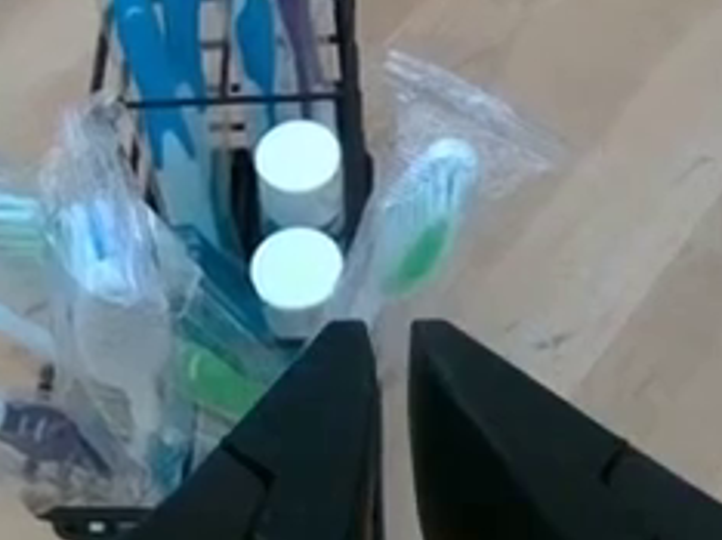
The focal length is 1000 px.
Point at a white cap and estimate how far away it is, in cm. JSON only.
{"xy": [297, 155], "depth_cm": 25.6}
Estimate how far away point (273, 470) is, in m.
0.071
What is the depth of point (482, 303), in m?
0.340
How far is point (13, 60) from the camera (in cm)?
42.1
